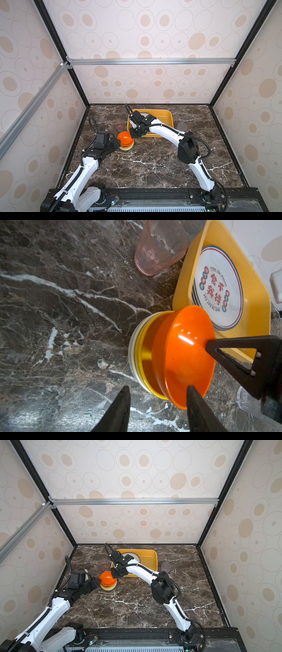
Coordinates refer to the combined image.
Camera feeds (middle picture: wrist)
**Question:** Give the vertical distance between the gripper's pointing direction and the yellow bowl @ column 146, row 347 in the hand-mounted camera view.
**Answer:** 0.003m up

**Question:** Gripper aimed at the cream bowl @ column 132, row 347, within 0.048m? Yes or no?
**Answer:** Yes

**Question:** Fingertips to the orange bowl @ column 182, row 354: how far?
**Answer:** About 0.095m

**Question:** need to line the fingers up with the yellow bowl @ column 146, row 347, which way, left or right?
**Answer:** Left

**Question:** How far away along the pointing direction is the cream bowl @ column 132, row 347 from the gripper fingertips?
**Answer:** About 0.063m

**Question:** distance from camera to the yellow bowl @ column 146, row 347?
**Answer:** About 0.140m

